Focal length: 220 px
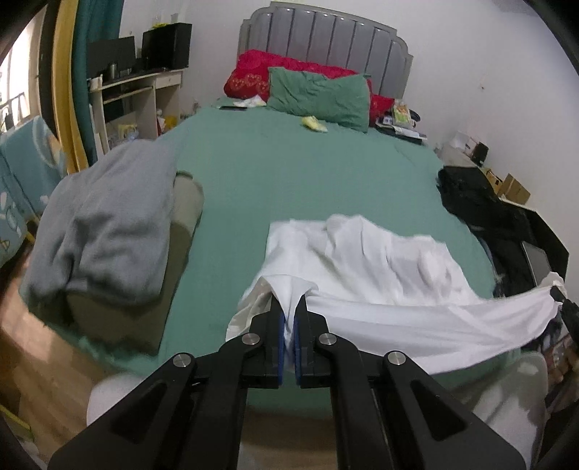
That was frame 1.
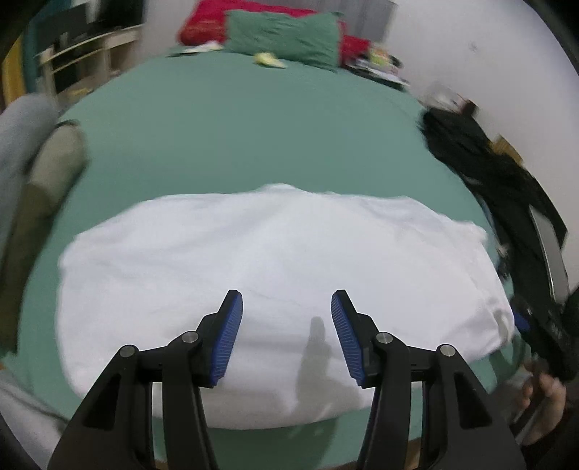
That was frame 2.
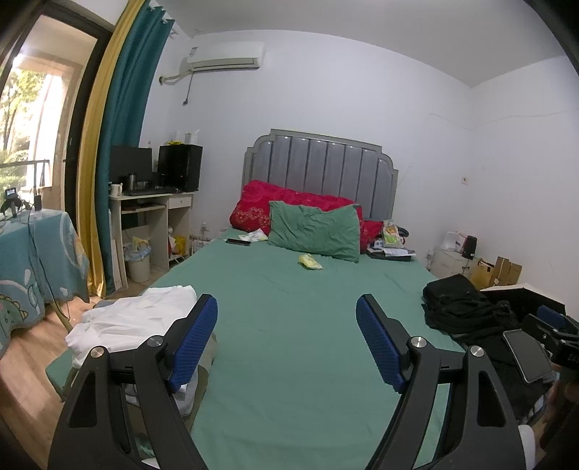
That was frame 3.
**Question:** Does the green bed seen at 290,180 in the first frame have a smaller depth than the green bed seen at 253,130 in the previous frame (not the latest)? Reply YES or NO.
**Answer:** NO

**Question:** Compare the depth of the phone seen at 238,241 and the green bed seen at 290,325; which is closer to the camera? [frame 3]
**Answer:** the green bed

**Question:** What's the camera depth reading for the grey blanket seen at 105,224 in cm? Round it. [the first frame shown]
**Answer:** 16cm

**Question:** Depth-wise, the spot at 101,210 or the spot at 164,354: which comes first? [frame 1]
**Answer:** the spot at 101,210

